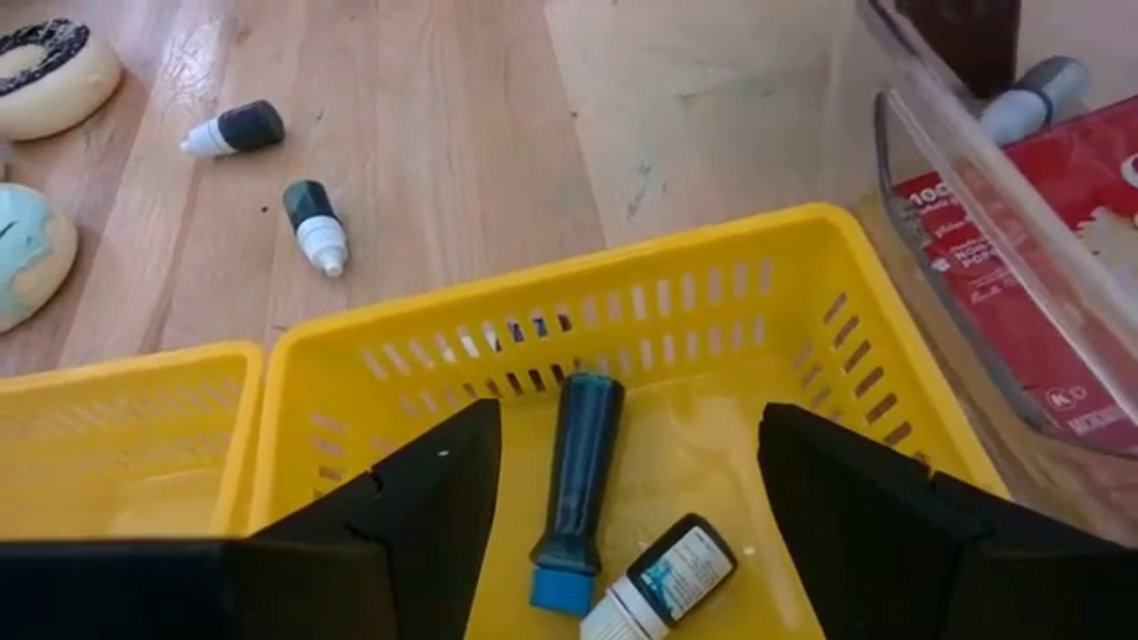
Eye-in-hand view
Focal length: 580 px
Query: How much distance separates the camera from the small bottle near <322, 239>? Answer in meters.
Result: I'd say 0.230 meters.
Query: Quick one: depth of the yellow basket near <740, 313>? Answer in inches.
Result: It's 6.4 inches away.
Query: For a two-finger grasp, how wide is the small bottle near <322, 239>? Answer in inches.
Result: I'd estimate 0.7 inches.
